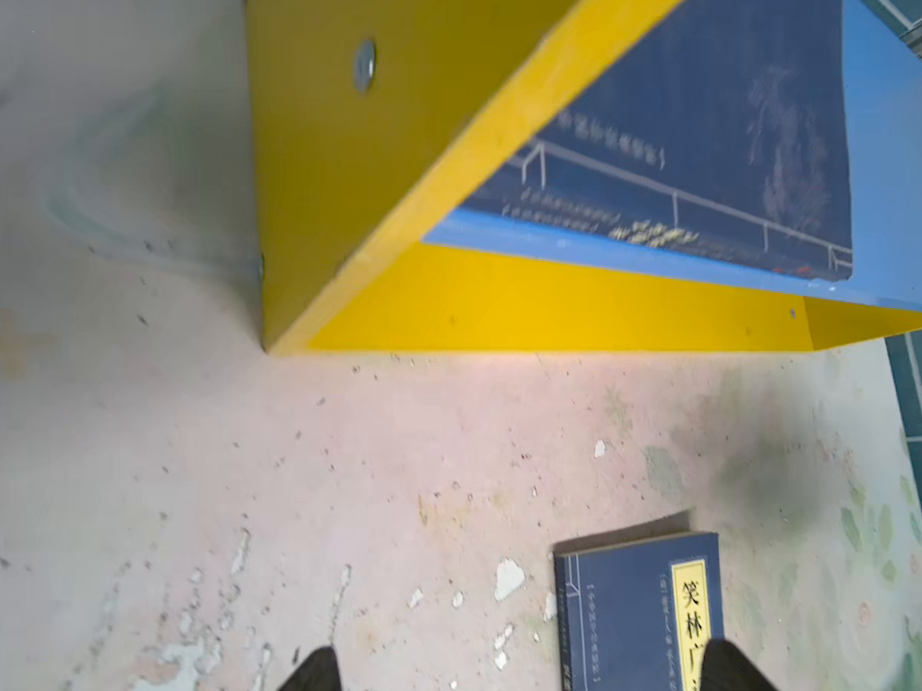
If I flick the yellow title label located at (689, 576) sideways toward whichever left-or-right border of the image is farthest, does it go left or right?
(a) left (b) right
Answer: a
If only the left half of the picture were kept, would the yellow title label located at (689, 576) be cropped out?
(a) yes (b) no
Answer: a
